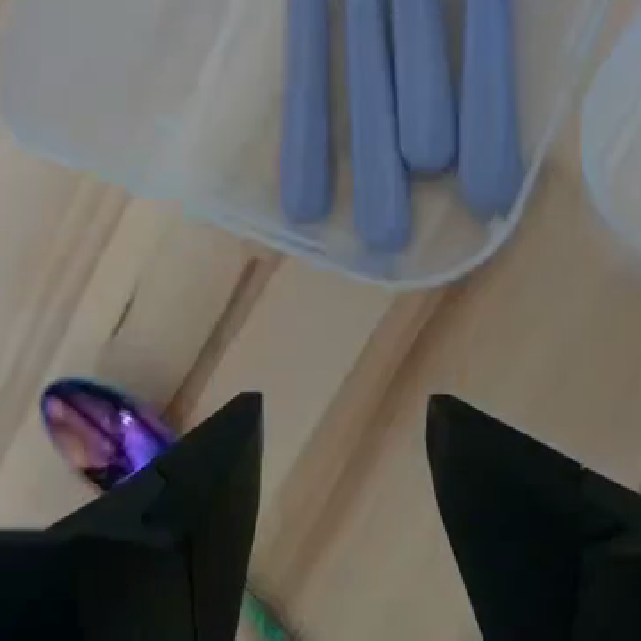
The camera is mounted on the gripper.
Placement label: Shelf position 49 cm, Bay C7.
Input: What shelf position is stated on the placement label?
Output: 49 cm
Input: Measure how far the point at pixel (100, 428) sits above or below the gripper's centerline in the wrist view. (Unit: inches)
Output: Down 2.1 inches
Input: State whether the point at pixel (100, 428) appears left or right of the gripper.
Output: Left
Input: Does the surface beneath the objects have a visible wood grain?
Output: Yes, the surface displays a visible wood grain.
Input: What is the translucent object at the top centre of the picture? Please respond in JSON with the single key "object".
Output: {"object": "plastic container"}
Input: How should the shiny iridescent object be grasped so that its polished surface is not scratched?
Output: It should be gripped gently by its edges, with only light pressure and without dragging it across the surface.
Input: Suppose you drive the end effector forward by 1.5 inches. Would you still come up short of the point at pixel (100, 428)?
Output: Yes
